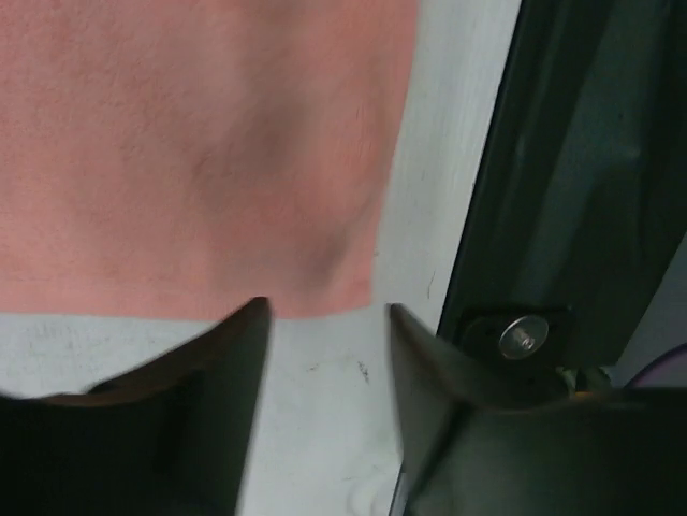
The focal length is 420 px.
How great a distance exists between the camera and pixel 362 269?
198 mm

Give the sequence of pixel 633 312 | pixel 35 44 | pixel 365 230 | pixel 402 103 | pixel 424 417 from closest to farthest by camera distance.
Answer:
pixel 424 417
pixel 35 44
pixel 402 103
pixel 365 230
pixel 633 312

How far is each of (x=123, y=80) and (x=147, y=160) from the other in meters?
0.028

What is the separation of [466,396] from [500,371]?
0.631 feet

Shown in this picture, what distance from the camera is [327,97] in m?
0.158

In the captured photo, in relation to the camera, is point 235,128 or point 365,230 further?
point 365,230

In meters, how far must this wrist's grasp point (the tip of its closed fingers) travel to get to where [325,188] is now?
0.054

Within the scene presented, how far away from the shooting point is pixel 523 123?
17.9 centimetres

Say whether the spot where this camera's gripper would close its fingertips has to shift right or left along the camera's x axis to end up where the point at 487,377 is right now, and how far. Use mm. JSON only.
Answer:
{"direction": "right", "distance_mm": 34}

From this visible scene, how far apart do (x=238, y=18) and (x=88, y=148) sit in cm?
7.0

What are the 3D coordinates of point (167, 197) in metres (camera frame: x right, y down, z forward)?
(-0.067, -0.025, 0.163)

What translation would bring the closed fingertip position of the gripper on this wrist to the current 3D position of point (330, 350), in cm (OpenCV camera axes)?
(-0.1, 2.8, 6.8)

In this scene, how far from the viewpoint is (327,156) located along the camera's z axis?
0.553 feet

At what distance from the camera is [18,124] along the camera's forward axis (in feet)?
0.462

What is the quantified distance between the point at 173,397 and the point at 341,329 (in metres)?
0.148

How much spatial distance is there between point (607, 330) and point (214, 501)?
0.254m

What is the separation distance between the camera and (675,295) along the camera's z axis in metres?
0.249

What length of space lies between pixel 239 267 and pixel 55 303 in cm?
7.7

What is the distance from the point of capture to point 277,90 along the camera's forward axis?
15.3cm

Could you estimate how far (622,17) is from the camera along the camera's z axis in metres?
0.166

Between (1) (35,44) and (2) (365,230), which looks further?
(2) (365,230)

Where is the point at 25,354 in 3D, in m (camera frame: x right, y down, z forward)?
(-0.138, 0.040, 0.182)

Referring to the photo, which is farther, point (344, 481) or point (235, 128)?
point (344, 481)

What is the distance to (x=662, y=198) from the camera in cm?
21.6

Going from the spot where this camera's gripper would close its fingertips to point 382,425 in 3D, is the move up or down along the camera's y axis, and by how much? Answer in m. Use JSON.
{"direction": "down", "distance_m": 0.081}

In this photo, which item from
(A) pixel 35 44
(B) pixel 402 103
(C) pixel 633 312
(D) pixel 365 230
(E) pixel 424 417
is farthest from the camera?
(C) pixel 633 312

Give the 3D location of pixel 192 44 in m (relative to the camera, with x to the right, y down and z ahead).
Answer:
(-0.050, -0.073, 0.140)
